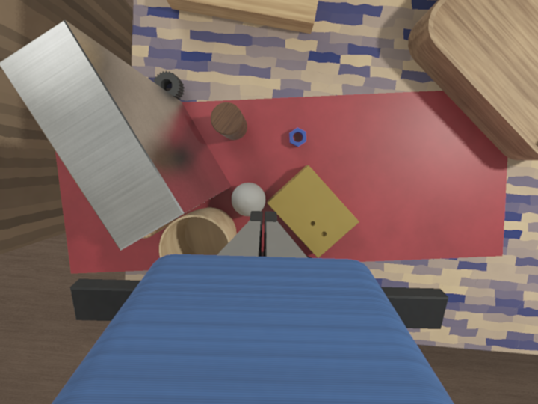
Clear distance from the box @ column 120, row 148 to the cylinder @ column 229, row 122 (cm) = 2.4
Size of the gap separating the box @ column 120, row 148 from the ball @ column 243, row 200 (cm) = 0.7
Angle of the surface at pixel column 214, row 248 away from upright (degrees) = 90
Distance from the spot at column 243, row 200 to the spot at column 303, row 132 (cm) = 10.7
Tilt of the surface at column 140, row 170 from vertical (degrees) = 90
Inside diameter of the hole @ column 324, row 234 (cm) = 0.7
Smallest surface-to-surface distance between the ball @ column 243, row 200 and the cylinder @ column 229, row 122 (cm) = 5.2
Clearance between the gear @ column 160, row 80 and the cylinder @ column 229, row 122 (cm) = 5.5
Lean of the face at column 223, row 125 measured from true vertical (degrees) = 90
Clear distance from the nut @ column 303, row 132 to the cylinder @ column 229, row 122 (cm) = 5.1
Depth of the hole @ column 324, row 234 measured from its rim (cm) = 0.4
